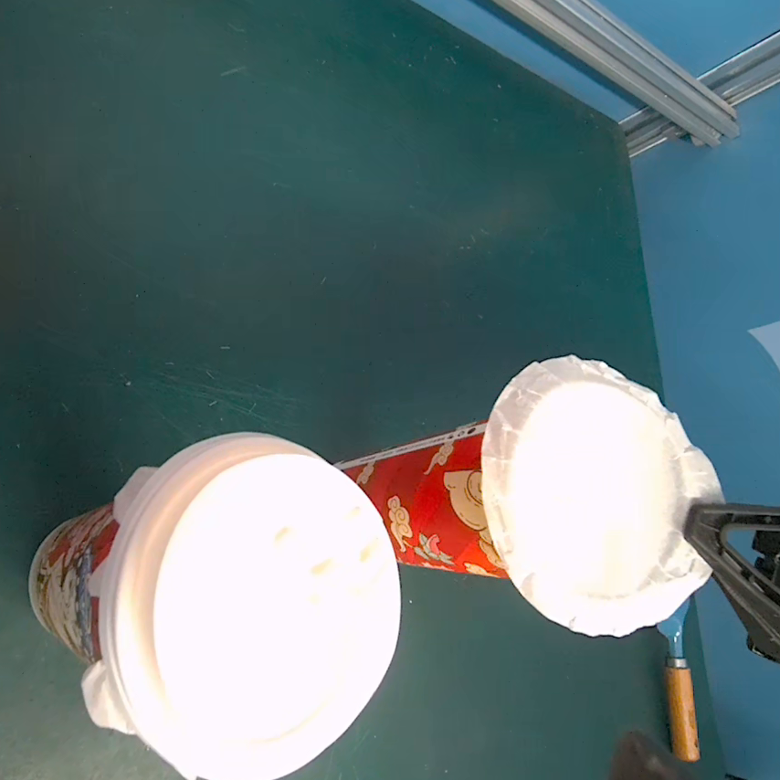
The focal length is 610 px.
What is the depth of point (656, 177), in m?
0.713
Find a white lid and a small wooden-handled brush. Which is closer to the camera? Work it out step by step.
White lid: pixel (595, 470), depth: about 27.1 cm
Small wooden-handled brush: pixel (679, 687), depth: about 57.8 cm
Comparison: 27.1 < 57.8
Answer: white lid
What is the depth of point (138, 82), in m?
0.362
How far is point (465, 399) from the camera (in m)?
0.491
